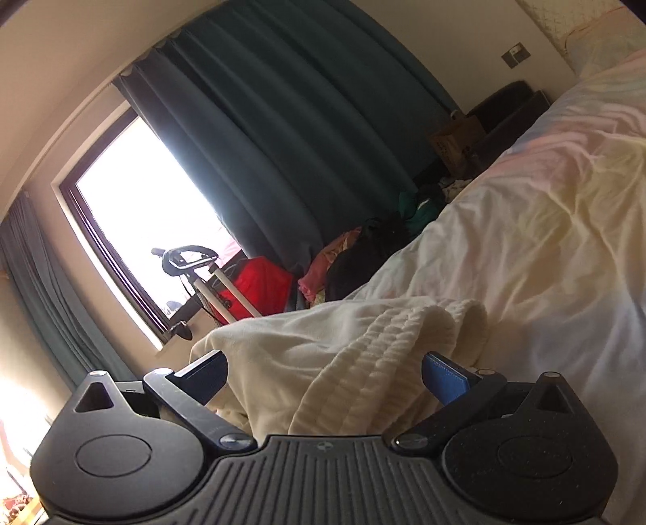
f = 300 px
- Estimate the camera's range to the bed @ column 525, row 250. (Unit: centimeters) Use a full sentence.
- The distance from the camera to the bed @ column 525, row 250 is 21.0 cm.
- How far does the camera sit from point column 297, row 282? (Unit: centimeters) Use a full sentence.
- Point column 297, row 282 lies at roughly 134.1 cm from the camera.
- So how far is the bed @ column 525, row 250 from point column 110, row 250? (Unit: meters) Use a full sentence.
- Taking depth into account, the bed @ column 525, row 250 and point column 110, row 250 are 2.150 m apart.
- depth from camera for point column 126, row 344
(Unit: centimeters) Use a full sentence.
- Point column 126, row 344 is at a depth of 161.3 cm.
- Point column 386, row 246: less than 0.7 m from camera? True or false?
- False.
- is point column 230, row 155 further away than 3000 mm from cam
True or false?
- False.
